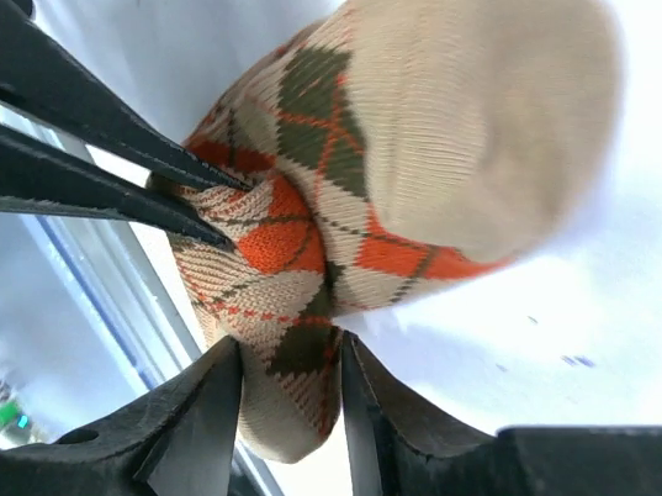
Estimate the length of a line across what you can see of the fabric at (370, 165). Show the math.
Physical span ≈ 7.6 cm
Edge pixels: (270, 55), (473, 277)
Span in pixels = √((473 - 270)² + (277 - 55)²) = 301 px
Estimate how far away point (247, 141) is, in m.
0.128
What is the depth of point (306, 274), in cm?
13.6
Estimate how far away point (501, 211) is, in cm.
9.6
